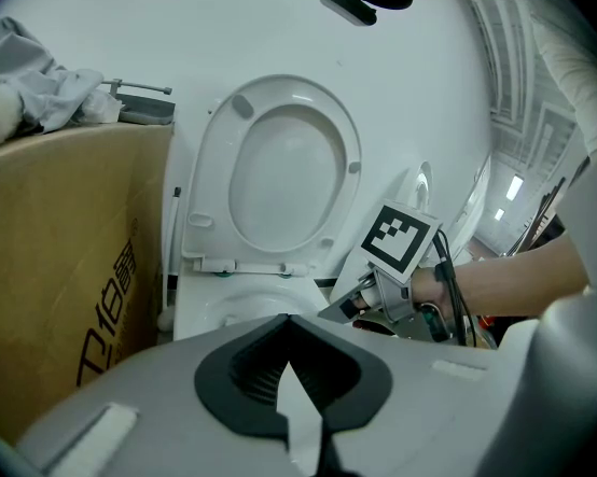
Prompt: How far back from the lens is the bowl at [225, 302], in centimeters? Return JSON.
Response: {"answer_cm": 34.2}

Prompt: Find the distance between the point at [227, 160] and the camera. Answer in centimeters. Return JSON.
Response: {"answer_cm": 22.9}

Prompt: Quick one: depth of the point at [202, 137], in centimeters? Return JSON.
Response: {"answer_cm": 19.5}

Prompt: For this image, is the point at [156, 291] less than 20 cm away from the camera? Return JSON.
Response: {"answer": false}

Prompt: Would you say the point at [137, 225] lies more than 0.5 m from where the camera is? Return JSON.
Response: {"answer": false}

